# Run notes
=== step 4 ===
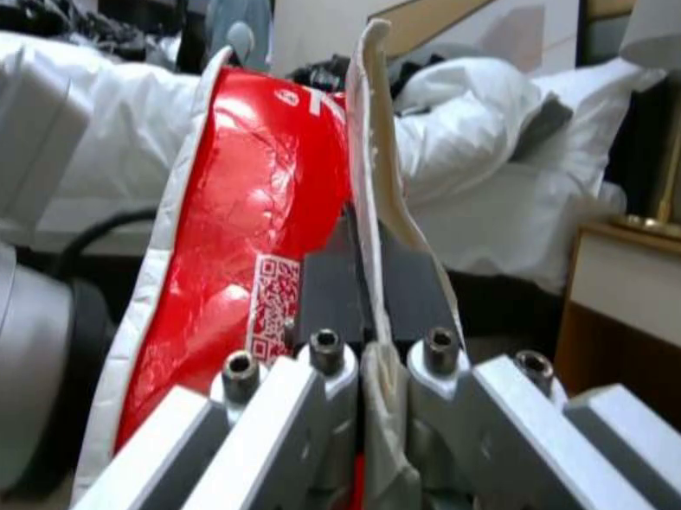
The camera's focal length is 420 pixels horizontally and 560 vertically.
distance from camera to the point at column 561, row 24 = 140.8 cm
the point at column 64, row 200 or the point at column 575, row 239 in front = the point at column 64, row 200
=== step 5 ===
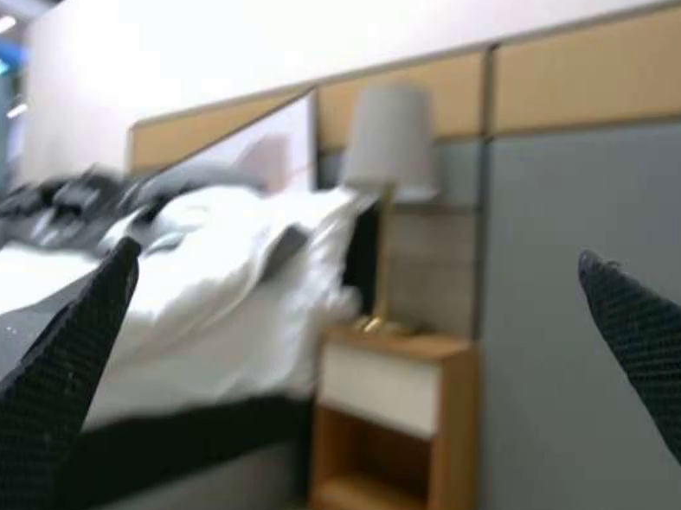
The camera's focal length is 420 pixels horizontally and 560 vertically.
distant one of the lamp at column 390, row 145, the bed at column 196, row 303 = the lamp
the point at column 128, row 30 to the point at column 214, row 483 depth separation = 157.8 cm
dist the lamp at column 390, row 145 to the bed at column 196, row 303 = 62.5 cm
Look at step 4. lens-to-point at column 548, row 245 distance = 106.3 cm
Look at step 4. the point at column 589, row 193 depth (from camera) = 109.1 cm
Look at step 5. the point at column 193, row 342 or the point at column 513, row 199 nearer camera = the point at column 193, row 342
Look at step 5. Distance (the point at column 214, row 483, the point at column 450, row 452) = 60.1 cm
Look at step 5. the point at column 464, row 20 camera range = 135.7 cm
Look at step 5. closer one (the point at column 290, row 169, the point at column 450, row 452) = the point at column 450, row 452
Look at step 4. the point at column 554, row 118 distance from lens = 112.7 cm
